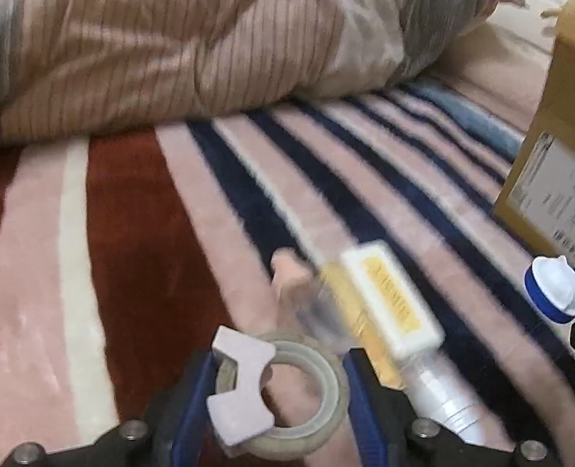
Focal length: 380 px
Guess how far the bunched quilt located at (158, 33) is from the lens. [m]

0.339 metres

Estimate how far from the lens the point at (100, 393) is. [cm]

15.7 centimetres

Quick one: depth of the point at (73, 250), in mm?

226 millimetres

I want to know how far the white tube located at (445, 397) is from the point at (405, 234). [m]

0.141 metres

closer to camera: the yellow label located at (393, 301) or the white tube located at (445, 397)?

The white tube

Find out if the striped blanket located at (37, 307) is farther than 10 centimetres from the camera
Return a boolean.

True

